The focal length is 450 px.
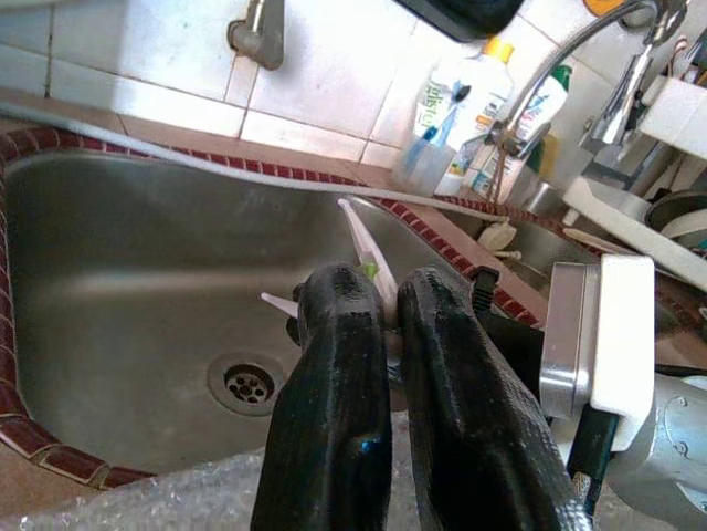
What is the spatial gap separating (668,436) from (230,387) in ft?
1.18

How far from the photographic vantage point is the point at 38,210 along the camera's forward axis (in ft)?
1.12

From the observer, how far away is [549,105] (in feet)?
2.41

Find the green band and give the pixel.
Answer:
(369, 269)

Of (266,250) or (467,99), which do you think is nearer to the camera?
(266,250)

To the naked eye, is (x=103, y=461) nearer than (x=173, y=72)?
Yes

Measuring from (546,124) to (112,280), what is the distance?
0.68 m

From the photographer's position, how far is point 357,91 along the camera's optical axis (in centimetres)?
59.5

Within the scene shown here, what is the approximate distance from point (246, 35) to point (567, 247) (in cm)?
69.8

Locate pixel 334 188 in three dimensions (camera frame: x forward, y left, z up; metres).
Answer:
(0.536, 0.029, 0.090)

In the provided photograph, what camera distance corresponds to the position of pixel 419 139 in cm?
58.9

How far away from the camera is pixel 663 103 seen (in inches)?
28.48

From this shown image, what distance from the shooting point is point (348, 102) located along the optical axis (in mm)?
596

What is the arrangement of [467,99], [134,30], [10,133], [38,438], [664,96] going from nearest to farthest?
[38,438] → [10,133] → [134,30] → [467,99] → [664,96]

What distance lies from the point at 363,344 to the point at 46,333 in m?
0.39

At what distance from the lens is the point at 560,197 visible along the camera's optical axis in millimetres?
908

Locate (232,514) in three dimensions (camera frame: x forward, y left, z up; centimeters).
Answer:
(14.7, 4.2, -8.3)

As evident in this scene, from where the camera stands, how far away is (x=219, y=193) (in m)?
0.46
